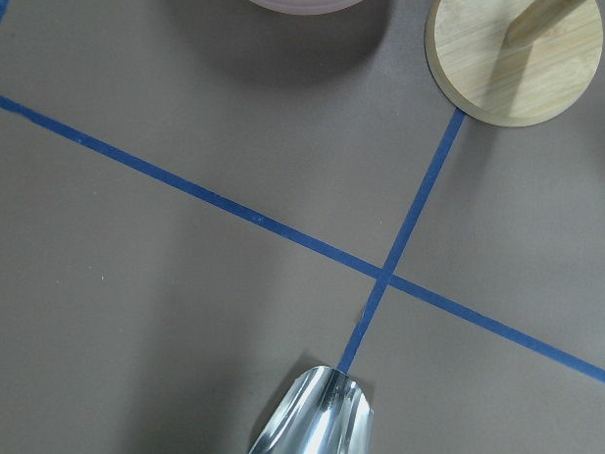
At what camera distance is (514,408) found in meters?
0.39

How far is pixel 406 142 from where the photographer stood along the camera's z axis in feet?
1.28

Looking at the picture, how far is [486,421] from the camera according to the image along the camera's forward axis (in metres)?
0.39

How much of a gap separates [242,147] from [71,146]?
146 mm

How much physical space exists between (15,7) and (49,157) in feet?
0.44

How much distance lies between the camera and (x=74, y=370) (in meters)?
0.39

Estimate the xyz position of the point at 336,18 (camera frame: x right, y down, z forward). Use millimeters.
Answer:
(30, -181, 391)

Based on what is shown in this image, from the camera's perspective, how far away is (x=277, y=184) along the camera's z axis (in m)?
0.39

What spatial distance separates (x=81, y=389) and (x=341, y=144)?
11.96 inches

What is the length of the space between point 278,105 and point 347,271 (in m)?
0.15

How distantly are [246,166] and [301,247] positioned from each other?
0.08 m

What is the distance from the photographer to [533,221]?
390 mm

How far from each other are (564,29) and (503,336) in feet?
0.87

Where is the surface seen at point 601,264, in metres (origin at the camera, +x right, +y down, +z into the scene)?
(0.259, 0.032, 0.390)

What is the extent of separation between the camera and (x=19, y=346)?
15.18 inches

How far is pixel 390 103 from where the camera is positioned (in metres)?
0.39

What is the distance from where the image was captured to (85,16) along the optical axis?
1.280ft

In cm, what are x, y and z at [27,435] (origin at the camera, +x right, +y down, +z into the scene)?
(-23.2, 17.7, 38.4)
